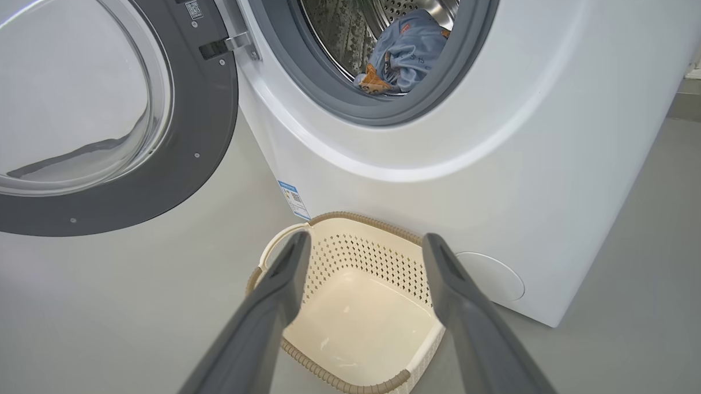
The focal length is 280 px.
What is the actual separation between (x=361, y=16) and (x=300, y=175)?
0.325 m

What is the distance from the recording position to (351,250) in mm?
517

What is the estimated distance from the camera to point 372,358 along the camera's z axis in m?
0.419

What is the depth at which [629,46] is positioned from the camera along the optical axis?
16.1 cm

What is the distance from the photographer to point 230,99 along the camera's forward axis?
1.409 ft

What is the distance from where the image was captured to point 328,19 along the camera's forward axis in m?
0.495

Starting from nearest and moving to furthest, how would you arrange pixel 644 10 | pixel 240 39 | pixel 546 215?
pixel 644 10 < pixel 546 215 < pixel 240 39

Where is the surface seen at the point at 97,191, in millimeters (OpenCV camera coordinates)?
(-356, -8, 390)

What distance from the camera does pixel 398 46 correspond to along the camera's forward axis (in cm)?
39.1

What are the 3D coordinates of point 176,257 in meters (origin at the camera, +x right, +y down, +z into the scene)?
(-0.428, 0.150, 0.694)

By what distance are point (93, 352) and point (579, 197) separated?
0.806 metres

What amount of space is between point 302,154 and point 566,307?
0.431m

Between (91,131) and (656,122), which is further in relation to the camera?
(91,131)

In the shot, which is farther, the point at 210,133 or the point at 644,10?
the point at 210,133

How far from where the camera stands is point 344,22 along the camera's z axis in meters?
0.509

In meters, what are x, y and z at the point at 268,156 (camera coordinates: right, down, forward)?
(-0.169, -0.083, 0.582)

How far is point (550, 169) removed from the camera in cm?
24.0

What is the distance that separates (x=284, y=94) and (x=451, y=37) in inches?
11.16

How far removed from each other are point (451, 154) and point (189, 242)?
0.700 meters

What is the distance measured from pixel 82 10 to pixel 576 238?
1.887 ft

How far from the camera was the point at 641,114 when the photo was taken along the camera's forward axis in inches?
6.97

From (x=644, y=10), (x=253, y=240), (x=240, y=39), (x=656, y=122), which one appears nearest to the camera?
(x=644, y=10)

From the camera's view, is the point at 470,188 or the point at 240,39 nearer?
the point at 470,188
